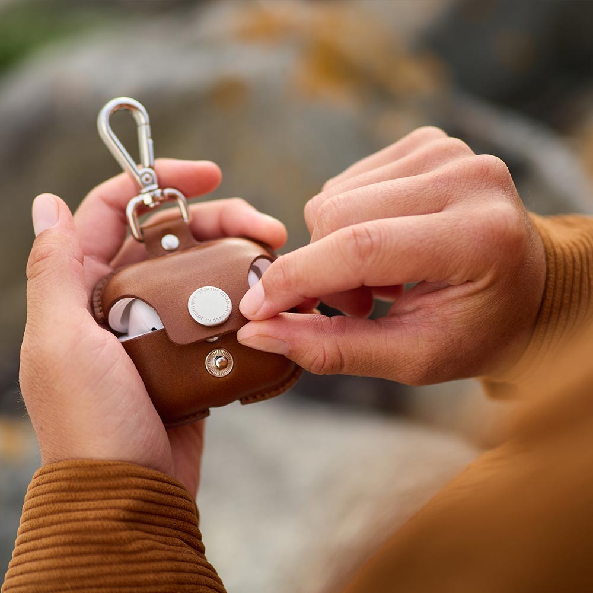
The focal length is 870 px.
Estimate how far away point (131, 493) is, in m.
0.26
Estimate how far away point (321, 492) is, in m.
0.44
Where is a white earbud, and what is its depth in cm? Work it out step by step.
Location: (133, 318)
Endpoints: (108, 315), (162, 322)
Apparent size = √((162 - 108)² + (322 - 315)²) = 54 px
True size ≈ 1.8 cm
Distance = focal length × true size / apparent size = 870 × 1.8 / 54 = 29.0 cm
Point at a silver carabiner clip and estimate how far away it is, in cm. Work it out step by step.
Location: (132, 168)
Endpoints: (114, 99), (143, 240)
Apparent size = √((143 - 114)² + (240 - 99)²) = 144 px
True size ≈ 5.5 cm
Distance = focal length × true size / apparent size = 870 × 5.5 / 144 = 33.2 cm
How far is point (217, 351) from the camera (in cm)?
29.2
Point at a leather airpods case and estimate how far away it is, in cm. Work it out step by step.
Location: (184, 300)
Endpoints: (113, 99), (222, 405)
Apparent size = √((222 - 113)² + (405 - 99)²) = 325 px
True size ≈ 11.0 cm
Distance = focal length × true size / apparent size = 870 × 11.0 / 325 = 29.4 cm
